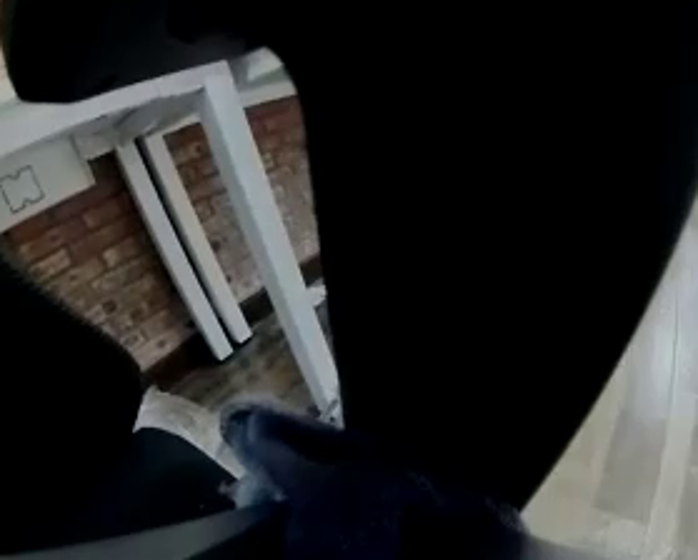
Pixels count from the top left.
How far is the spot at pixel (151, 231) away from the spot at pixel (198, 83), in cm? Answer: 56.6cm.
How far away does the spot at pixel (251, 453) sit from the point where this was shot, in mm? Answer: 98mm.
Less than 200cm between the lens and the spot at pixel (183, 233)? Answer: Yes.
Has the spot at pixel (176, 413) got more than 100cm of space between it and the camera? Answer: No.
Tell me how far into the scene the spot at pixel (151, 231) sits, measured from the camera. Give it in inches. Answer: 36.9in.
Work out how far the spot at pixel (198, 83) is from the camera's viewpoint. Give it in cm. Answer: 48.4cm.
